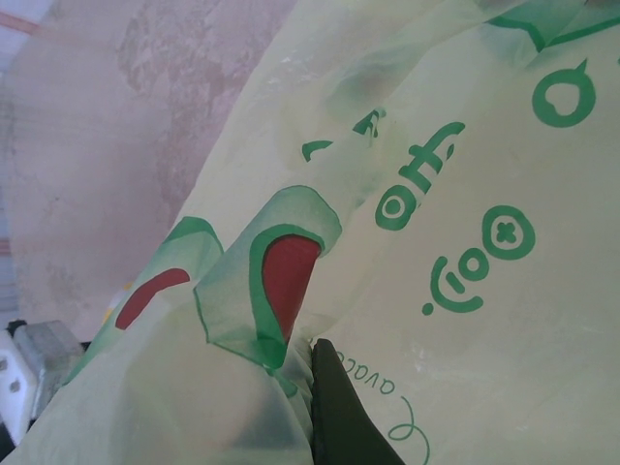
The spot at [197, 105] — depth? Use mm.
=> 340 millimetres
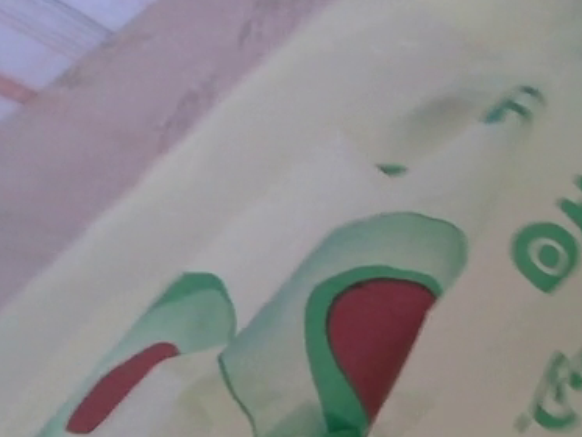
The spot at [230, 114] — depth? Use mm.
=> 453 millimetres
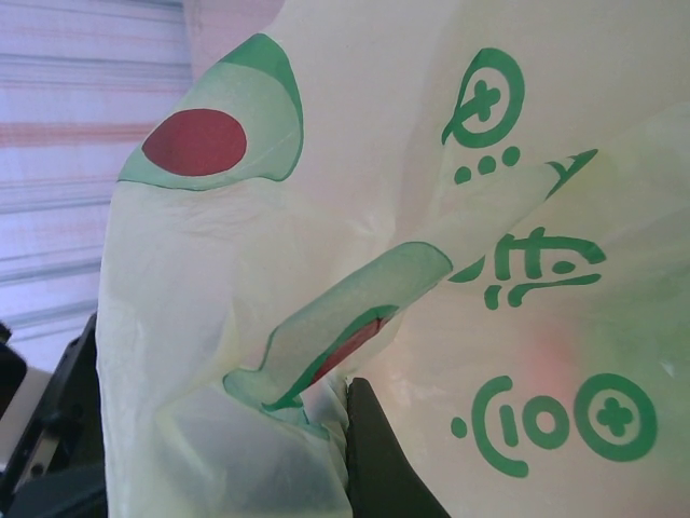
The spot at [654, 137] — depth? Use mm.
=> 167 millimetres
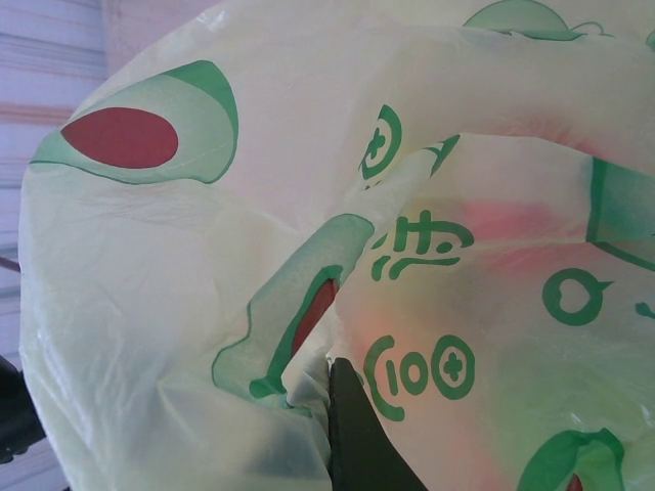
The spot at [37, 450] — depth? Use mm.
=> 735 millimetres
